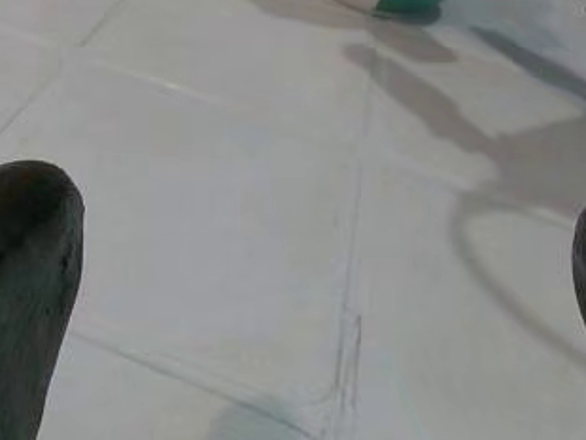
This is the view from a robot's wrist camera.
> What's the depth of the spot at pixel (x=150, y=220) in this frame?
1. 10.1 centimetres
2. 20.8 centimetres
2
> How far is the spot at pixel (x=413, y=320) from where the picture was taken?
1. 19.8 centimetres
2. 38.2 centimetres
1
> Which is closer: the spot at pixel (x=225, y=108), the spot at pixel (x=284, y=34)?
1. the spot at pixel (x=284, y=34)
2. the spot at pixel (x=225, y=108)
2
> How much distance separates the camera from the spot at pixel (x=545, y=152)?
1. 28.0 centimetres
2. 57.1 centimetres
1
